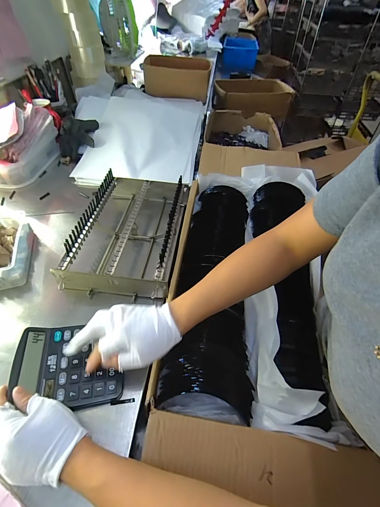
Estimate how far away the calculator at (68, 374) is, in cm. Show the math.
Edges: (10, 374), (124, 374)
Real size ≈ 16.8 cm
Size in the image = 124 - 10 = 114 px
Focal length ≈ 250 px
Distance from the camera = focal length * real size / size in the image = 250 * 16.8 / 114 = 36.8 cm
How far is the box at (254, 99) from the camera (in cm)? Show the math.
Edges: (214, 89), (292, 99)
Real size ≈ 43.6 cm
Size in the image = sqrt((292 - 214)^2 + (99 - 89)^2) = 79 px
Distance from the camera = focal length * real size / size in the image = 250 * 43.6 / 79 = 138.0 cm
